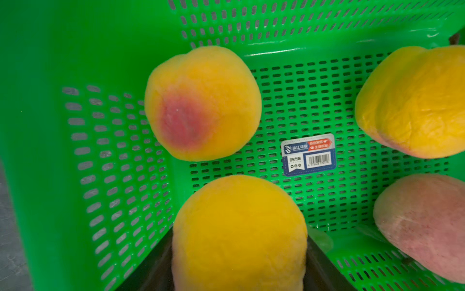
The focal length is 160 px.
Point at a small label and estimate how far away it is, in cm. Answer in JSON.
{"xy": [309, 154], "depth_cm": 16.5}
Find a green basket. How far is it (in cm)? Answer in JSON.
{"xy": [100, 189], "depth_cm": 9.2}
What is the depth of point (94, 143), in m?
0.089
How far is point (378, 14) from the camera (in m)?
0.134
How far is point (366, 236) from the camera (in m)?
0.176
